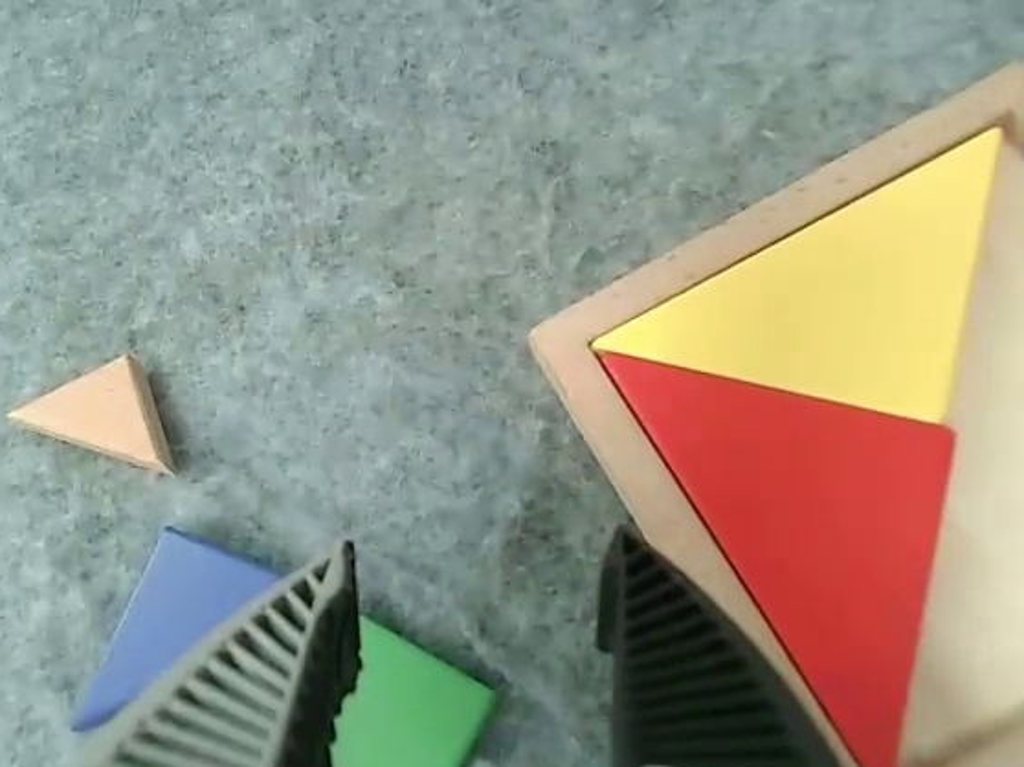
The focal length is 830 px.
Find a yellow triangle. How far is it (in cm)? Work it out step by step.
Position in the image: (843, 312)
Edge pixels: (793, 233), (888, 411)
Size in the image = sqrt((888 - 793)^2 + (411 - 233)^2) = 202 px
Actual size ≈ 4.1 cm
Distance = focal length * actual size / size in the image = 830 * 4.1 / 202 = 16.8 cm
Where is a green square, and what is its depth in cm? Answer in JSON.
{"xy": [413, 714], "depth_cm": 15.6}
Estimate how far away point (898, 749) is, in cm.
14.5
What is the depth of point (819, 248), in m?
0.168
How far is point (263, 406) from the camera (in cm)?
19.1
